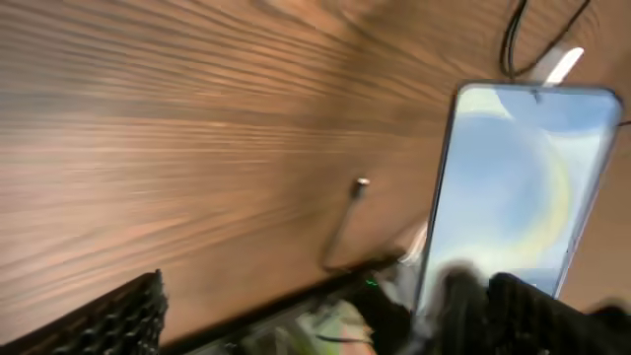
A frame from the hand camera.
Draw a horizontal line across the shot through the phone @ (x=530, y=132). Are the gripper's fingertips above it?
No.
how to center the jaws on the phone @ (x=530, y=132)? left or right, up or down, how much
10.7 cm to the right, 2.3 cm up.
